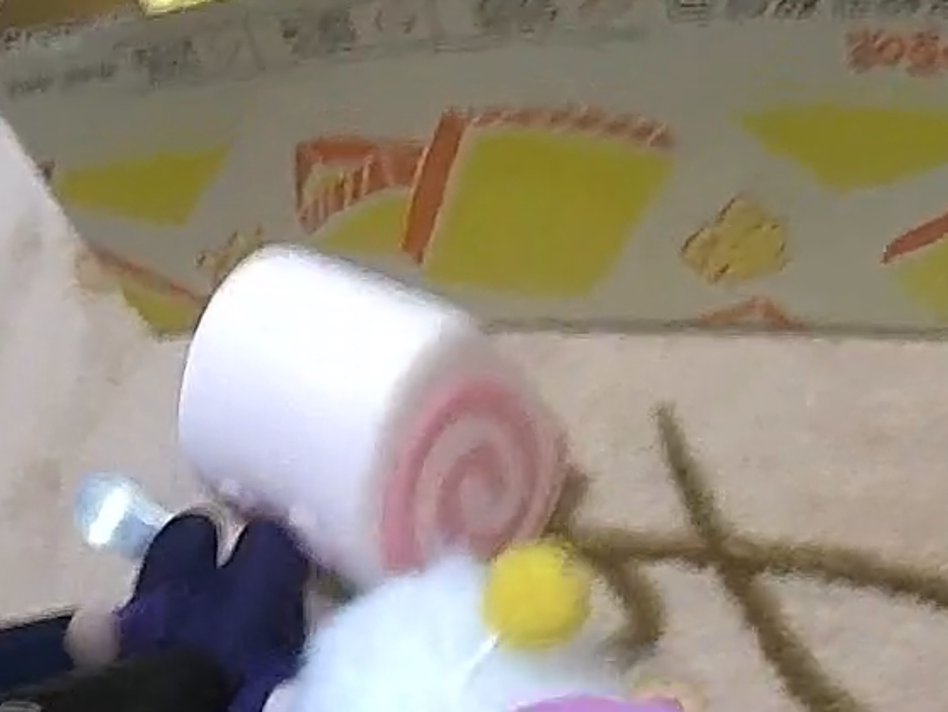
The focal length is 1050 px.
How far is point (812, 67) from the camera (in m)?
0.18
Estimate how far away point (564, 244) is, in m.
0.24
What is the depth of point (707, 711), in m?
0.20
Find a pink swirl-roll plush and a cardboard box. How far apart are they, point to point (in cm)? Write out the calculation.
Pink swirl-roll plush: at (359, 414), depth ≈ 17.2 cm
Cardboard box: at (681, 36), depth ≈ 18.2 cm
Difference across the image ≈ 9.2 cm
Depth difference = 18.2 - 17.2 = 1.0 cm
Total distance = √(difference across the image² + depth difference²) = √(9.2² + 1.0²) = 9.3 cm
